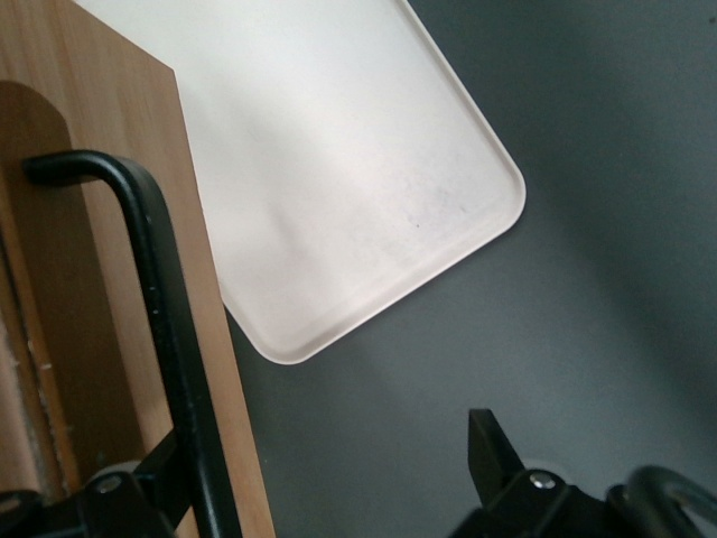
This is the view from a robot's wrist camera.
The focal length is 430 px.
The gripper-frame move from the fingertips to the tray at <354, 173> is 0.0 in to the right, 4.2 in up and 8.8 in forward.
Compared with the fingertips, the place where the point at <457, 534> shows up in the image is lower.
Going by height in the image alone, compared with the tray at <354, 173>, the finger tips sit lower.
